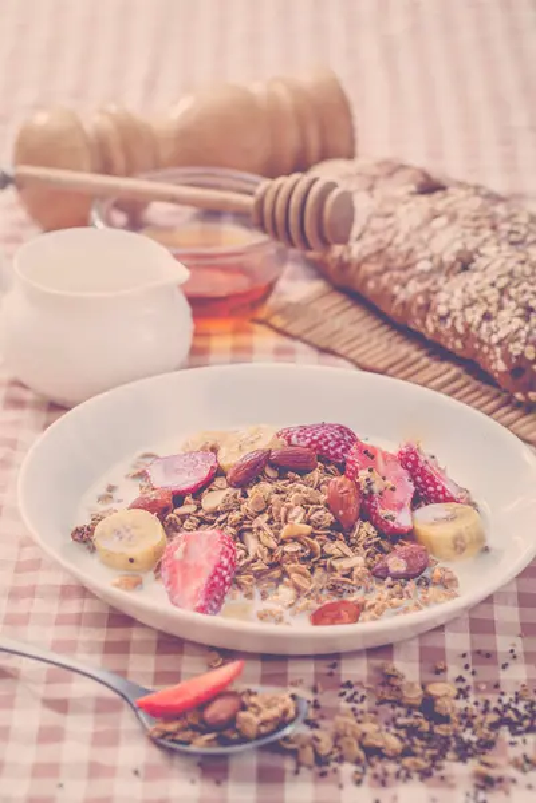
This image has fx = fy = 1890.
How far off is the banana slice seen at (449, 530) from whoever took this picture in centimeters? Tell me briefly.
Answer:
72.1 cm or so.
How far off is the glass bowl of honey seen at (207, 244) from whoever took this picture in centimeters? Tell me briefly.
Answer:
94.1 cm or so.
How far off is the red strawberry piece seen at (190, 692) from whoever took this picture in centimeters? Tell me briefly.
Answer:
65.8 cm or so.
How far off is point (229, 304) from whoever took this picture in centimeters? Tell me briefly.
Answer:
90.2 cm or so.
How far off is the nut seen at (402, 562) from whoever took this picture in centimeters? Tell me briefly.
Answer:
70.8 cm or so.
How far off is point (24, 434) from whoever took this picture in centimeters? Tell me briefly.
Answer:
82.9 cm or so.
How far does the camera sit from point (111, 151) in centimeters? Tell me briefly.
Answer:
I'd say 96.2 cm.
Tell me the distance between the camera and point (194, 664). In centimeters, please. Tell me briefly.
Answer:
Around 69.4 cm.
